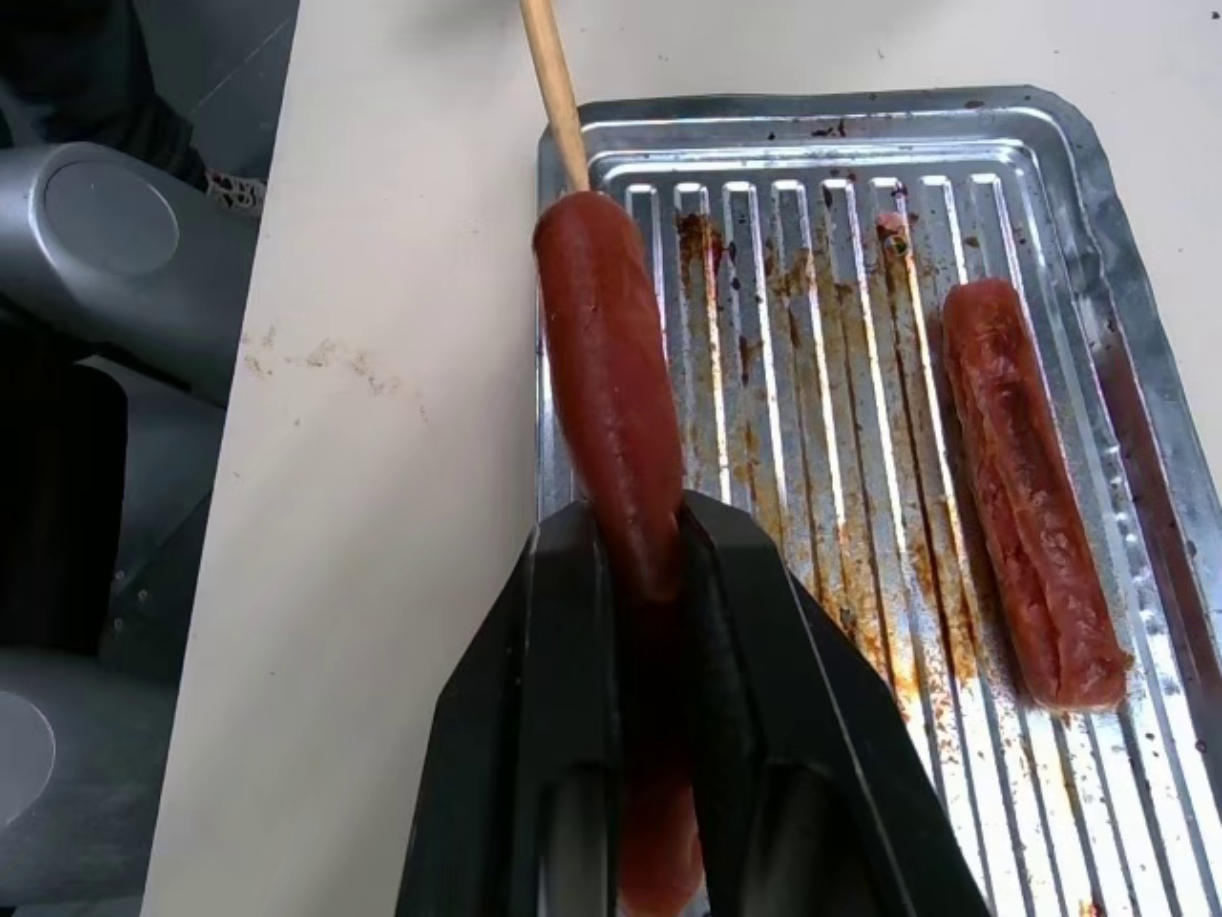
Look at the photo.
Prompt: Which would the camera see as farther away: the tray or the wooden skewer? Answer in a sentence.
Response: In this photo, of the tray and the wooden skewer, the more distant one is the tray.

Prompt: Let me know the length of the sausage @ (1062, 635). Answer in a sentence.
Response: The actual length of the sausage @ (1062, 635) is close to 9.5 centimeters.

